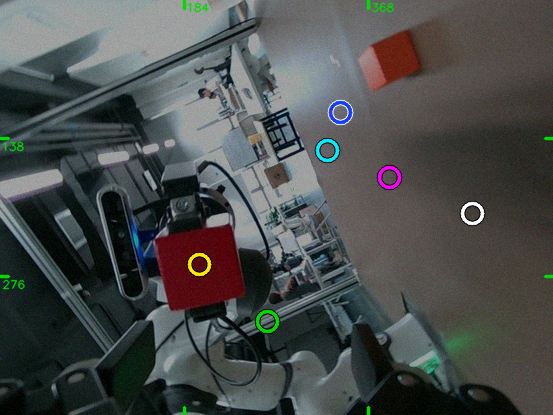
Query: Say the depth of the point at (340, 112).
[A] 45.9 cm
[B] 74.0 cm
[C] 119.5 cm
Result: B
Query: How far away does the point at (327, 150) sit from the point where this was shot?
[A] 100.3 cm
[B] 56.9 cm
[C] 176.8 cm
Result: A
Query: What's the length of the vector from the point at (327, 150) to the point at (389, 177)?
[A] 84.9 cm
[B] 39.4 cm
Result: B
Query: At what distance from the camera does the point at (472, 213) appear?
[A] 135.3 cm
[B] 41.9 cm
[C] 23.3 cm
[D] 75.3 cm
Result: B
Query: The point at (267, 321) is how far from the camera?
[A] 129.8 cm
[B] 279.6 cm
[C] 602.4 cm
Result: A
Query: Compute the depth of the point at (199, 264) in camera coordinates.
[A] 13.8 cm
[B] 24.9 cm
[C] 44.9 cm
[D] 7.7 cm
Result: B
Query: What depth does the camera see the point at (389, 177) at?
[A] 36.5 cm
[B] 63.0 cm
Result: B
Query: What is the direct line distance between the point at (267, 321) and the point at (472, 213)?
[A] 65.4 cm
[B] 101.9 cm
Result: B
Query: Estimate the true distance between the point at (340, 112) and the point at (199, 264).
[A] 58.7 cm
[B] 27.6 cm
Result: A
